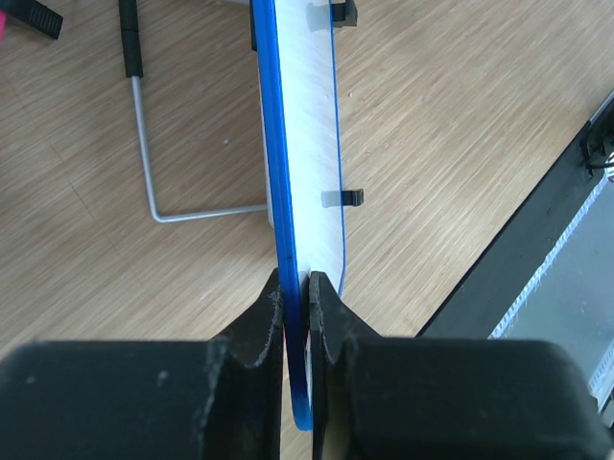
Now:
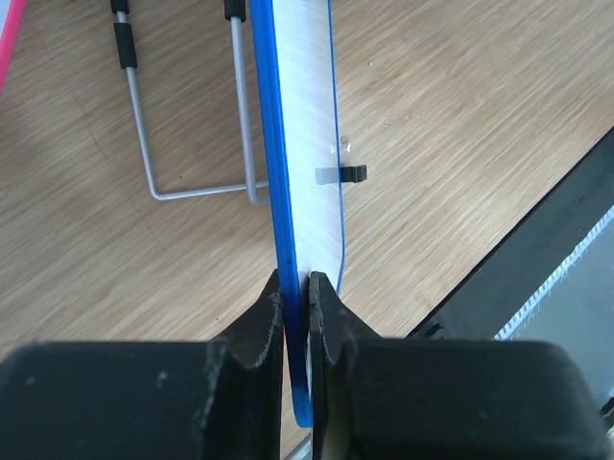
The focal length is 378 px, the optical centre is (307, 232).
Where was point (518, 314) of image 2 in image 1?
[499, 326]
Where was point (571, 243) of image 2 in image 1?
[542, 254]
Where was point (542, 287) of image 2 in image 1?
[519, 298]
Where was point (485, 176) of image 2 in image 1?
[462, 196]
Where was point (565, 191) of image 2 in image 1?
[534, 204]
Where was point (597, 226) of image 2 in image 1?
[563, 235]
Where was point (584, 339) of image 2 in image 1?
[559, 343]
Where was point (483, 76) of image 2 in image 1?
[455, 101]
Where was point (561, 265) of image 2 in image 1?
[535, 275]
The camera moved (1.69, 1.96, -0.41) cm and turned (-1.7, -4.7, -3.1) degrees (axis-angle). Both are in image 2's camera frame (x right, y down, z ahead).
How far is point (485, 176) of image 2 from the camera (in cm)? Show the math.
In image 1: (462, 196)
Lens distortion: small
With the camera's turn undone = (462, 196) rotated by (1.7, 4.7, 3.1) degrees = (502, 193)
Disparity in x = 502 − 485 = 17 px
Pixels from centre = 502 − 307 = 195 px
Depth = (focal length × move right − pixels from centre × move ahead) ÷ disparity = (378 × 1.69 − 195 × (-0.41)) ÷ 17 = (638.82 − (-79.95)) ÷ 17 = 718.77 ÷ 17 = 42.3 cm
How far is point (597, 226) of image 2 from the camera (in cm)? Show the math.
In image 1: (563, 235)
Lens distortion: small
With the camera's turn undone = (563, 235) rotated by (1.7, 4.7, 3.1) degrees = (611, 239)
Disparity in x = 611 − 597 = 14 px
Pixels from centre = 611 − 307 = 304 px
Depth = (focal length × move right − pixels from centre × move ahead) ÷ disparity = (378 × 1.69 − 304 × (-0.41)) ÷ 14 = (638.82 − (-124.64)) ÷ 14 = 763.46 ÷ 14 = 54.5 cm
